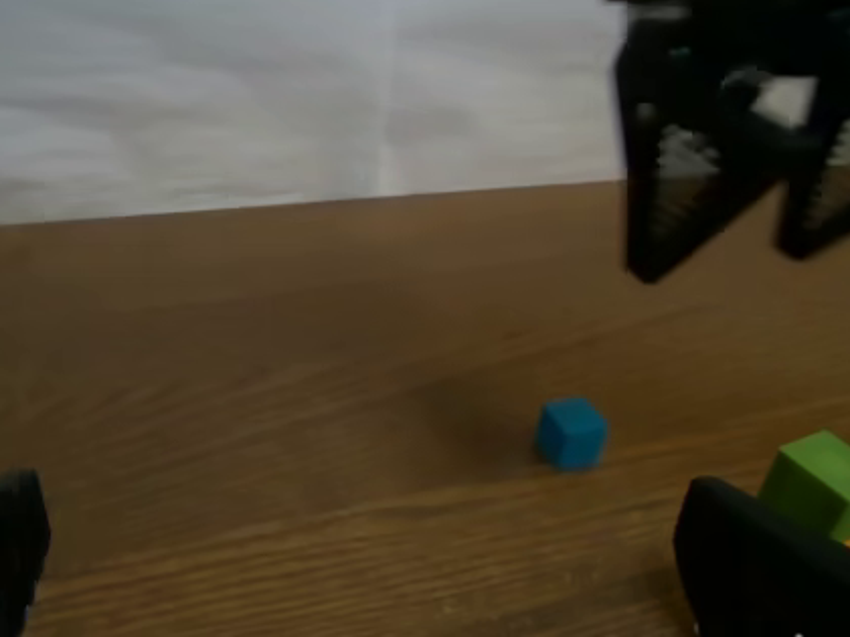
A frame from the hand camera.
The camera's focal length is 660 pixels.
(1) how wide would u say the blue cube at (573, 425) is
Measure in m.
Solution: 0.037 metres
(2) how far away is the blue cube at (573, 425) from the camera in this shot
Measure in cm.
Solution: 35.6 centimetres
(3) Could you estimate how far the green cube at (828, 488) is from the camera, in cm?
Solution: 23.5 centimetres
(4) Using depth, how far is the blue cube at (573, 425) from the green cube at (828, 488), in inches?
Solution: 5.2 inches
